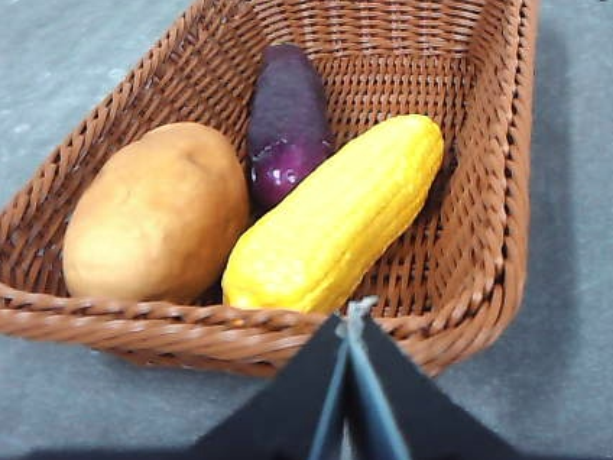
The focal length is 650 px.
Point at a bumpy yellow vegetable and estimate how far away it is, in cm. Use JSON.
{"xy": [302, 259], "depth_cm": 22.4}
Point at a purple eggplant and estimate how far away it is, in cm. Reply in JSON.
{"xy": [289, 126], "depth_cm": 28.8}
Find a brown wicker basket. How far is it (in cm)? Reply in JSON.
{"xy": [421, 32], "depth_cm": 39.9}
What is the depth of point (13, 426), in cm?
24.8
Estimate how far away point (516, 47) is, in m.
0.291
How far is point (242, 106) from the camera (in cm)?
38.1
